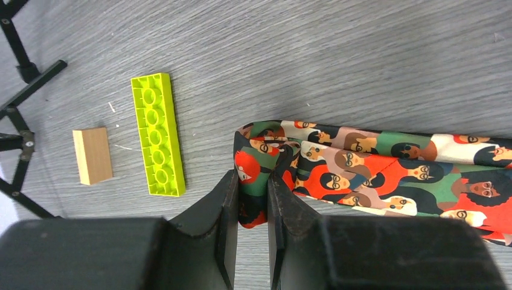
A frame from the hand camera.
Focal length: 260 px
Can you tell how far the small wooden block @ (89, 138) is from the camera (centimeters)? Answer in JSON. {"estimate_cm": 23.4}
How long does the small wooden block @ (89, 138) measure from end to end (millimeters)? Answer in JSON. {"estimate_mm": 50}
